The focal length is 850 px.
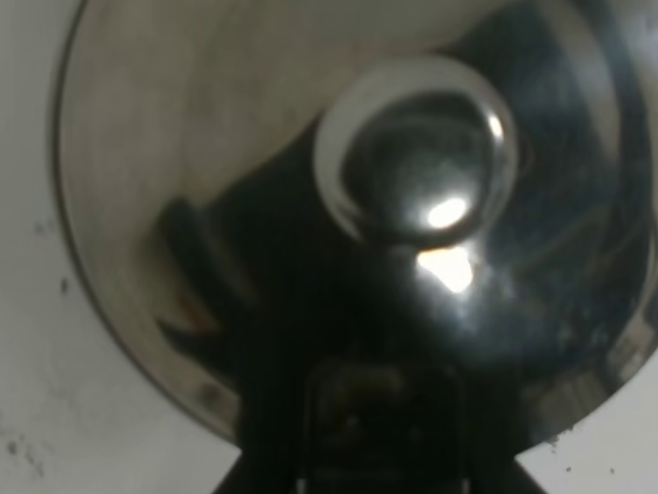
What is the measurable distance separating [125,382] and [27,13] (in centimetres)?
8.3

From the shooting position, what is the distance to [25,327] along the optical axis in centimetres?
18.3

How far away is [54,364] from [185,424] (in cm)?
3.0

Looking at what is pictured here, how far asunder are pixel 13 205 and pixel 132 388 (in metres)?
0.047

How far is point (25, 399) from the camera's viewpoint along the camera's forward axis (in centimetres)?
18.1

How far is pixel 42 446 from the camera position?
18.1 centimetres

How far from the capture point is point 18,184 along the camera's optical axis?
0.185 meters

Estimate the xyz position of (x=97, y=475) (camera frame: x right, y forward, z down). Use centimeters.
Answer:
(-4.8, 18.1, 4.7)

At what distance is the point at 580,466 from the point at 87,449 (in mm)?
104

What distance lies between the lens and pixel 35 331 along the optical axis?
0.182 meters

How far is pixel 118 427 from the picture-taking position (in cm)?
18.1

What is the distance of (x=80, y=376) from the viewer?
0.595ft

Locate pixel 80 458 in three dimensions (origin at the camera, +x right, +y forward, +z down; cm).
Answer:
(-5.2, 18.1, 4.4)

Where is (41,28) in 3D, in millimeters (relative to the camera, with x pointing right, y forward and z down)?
(-62, 188, -47)

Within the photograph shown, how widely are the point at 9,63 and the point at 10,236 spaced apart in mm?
37

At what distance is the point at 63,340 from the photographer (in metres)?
0.182

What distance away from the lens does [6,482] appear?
0.593ft
